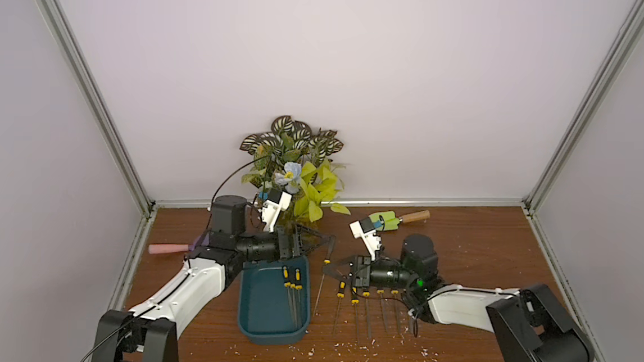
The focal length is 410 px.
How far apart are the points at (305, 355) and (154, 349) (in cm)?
50.0
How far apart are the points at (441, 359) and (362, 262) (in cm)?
31.1
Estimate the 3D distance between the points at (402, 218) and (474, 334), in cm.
37.9
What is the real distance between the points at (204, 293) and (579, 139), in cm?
101.7
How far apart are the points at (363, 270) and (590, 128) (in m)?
0.72
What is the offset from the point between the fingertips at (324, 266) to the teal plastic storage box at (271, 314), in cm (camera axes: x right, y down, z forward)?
-12.8, 12.6, 14.1
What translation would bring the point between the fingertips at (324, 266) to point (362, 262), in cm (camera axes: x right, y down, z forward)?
7.7, -1.0, -3.0
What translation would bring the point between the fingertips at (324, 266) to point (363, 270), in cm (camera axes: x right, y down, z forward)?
7.6, 0.3, -5.8
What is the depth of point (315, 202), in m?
0.94
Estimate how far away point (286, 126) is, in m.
1.03
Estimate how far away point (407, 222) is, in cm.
118.1
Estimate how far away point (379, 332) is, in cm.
97.3
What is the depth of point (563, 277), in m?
1.13
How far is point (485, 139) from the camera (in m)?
1.10
